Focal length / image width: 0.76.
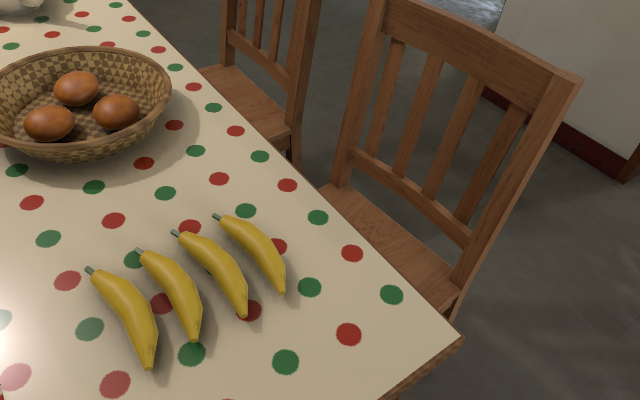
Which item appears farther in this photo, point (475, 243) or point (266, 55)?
point (266, 55)

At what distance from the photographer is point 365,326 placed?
1.876ft

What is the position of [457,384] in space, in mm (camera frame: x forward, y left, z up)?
(1331, -375, -503)

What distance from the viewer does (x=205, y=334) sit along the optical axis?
0.548 meters

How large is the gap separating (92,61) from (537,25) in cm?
181.9

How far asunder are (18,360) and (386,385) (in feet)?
1.274

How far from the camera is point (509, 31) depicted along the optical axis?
2.145 m

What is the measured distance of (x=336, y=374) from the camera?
52.7 centimetres

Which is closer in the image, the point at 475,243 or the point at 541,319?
the point at 475,243

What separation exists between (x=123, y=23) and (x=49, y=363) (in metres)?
0.779

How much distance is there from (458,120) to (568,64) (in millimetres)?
1397

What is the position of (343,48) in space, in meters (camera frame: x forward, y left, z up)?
(2.622, -0.126, 0.814)

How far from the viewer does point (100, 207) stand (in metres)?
0.670

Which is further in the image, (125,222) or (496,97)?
(496,97)

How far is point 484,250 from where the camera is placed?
92.3 centimetres

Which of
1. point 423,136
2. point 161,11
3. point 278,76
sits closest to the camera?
point 278,76

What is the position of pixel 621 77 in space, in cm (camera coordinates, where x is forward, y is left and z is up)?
(184.3, -113.9, 46.3)

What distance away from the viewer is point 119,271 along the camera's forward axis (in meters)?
0.599

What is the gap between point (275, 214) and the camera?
68.7 centimetres

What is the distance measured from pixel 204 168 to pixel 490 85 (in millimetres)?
488

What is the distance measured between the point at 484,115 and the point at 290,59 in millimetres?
1306

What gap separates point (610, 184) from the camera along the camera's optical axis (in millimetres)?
1989

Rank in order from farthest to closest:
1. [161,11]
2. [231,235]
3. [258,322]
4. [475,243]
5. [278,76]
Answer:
[161,11] > [278,76] > [475,243] > [231,235] > [258,322]
